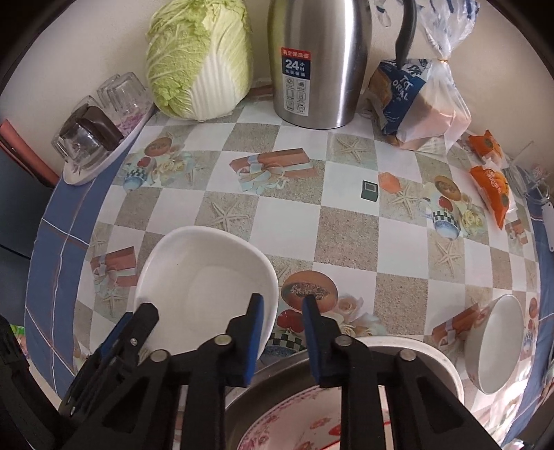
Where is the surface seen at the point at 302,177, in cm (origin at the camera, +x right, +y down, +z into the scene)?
(2.5, -7.6, 23.3)

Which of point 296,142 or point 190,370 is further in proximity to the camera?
point 296,142

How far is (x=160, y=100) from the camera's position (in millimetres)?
193

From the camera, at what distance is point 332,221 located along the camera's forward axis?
215 mm

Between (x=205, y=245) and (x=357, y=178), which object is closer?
(x=205, y=245)

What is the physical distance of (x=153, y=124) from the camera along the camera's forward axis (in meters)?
0.283

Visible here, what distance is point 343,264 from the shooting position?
0.201 meters

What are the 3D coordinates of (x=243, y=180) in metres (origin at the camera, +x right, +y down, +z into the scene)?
(-0.043, -0.073, 0.234)

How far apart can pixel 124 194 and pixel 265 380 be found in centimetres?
29.6

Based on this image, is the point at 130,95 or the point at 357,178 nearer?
the point at 357,178

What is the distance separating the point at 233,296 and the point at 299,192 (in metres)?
0.128

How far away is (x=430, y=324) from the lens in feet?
0.576

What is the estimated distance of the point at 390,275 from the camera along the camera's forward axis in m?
0.195

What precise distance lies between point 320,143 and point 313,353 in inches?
9.69

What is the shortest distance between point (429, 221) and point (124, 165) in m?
0.447

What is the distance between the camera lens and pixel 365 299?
0.190 meters

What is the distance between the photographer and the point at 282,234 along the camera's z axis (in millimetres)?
213

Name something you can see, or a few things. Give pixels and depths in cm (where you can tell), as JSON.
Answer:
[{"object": "floral-rimmed plate", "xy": [294, 429]}, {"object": "bagged bread loaf", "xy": [416, 100], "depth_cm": 16.3}, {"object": "metal basin", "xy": [277, 384], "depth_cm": 11.9}, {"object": "round white bowl", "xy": [499, 346]}]
